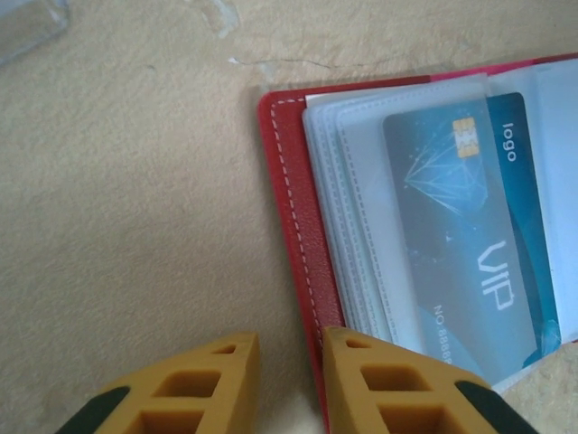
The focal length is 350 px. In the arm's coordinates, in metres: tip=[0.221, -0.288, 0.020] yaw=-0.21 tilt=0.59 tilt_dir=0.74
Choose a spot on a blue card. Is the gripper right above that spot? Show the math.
Blue card: at (470, 244)
Spot straight below the gripper: (281, 337)
Gap right in the image ≈ 0.057 m
Gap up in the image ≈ 0.025 m
Image right, in the arm's axes = (cos(yaw), sin(yaw)) = (cos(-0.21), sin(-0.21)) = (0.978, -0.208)
Image up, in the arm's axes = (-sin(yaw), cos(yaw)) = (0.208, 0.978)
Move = gap right × image right + gap up × image up = 0.057 × (0.978, -0.208) + 0.025 × (0.208, 0.978) = (0.061, 0.013) m
Target = tip + move = (0.221, -0.288) + (0.061, 0.013) = (0.282, -0.275) m
Distance to move = √(0.061² + 0.013²) = 0.062 m
Lined up (within 0.02 m)? 0.062 ≥ 0.02, so no
